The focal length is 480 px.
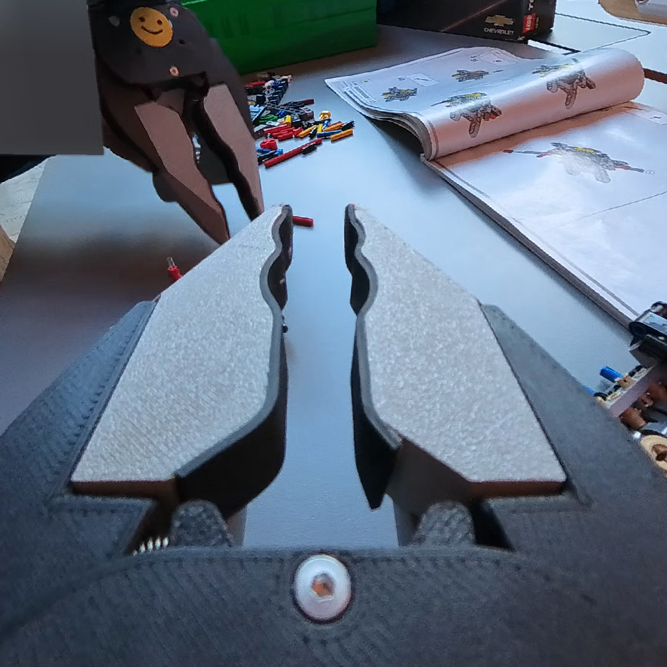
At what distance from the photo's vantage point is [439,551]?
58 millimetres

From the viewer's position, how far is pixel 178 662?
0.164ft

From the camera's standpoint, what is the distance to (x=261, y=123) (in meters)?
0.48

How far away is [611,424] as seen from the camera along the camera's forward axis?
0.08 metres

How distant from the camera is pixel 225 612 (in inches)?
2.08

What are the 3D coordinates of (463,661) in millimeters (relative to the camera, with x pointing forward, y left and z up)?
(51, -12, -29)

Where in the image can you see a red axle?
[301, 221]

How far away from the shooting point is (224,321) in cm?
9.0

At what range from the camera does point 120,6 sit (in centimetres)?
25.4

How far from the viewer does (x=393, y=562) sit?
0.187ft

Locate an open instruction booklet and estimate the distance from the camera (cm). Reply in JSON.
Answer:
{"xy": [617, 178], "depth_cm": 31.0}
